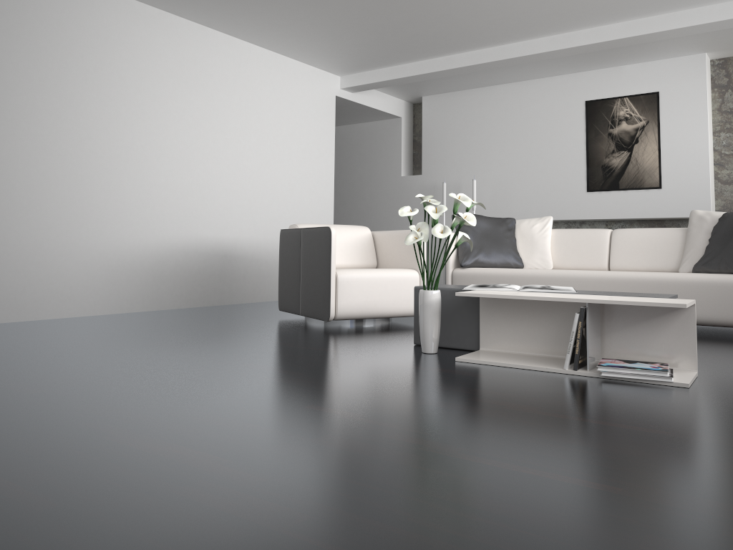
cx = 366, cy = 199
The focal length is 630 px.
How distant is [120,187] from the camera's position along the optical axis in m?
4.92

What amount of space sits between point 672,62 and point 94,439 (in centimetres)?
644

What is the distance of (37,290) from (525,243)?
12.1 ft

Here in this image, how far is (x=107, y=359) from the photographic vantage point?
2.86 metres

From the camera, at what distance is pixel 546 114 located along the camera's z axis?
716 cm

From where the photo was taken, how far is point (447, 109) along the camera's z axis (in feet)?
26.0

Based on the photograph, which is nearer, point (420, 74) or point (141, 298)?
point (141, 298)

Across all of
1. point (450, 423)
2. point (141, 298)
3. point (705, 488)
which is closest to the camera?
point (705, 488)

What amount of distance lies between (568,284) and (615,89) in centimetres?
315

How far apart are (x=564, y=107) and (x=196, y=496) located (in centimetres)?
651

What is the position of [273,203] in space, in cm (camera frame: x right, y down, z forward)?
(-93, 4, 629)

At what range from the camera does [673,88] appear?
21.0 ft

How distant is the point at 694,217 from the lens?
15.2 ft

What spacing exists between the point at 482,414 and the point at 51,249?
11.8 feet

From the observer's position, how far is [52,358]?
286 centimetres

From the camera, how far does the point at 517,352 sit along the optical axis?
3043 millimetres

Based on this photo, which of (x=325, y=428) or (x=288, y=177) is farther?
(x=288, y=177)

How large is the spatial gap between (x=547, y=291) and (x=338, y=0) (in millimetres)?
3058

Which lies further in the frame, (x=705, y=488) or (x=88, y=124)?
(x=88, y=124)

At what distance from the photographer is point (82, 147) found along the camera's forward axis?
467 centimetres

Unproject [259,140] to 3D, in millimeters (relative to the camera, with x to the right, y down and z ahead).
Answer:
(-1046, -580, 6162)

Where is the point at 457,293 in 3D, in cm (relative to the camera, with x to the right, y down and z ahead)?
(42, 44, 293)

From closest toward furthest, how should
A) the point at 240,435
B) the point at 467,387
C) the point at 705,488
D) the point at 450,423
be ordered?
the point at 705,488 → the point at 240,435 → the point at 450,423 → the point at 467,387
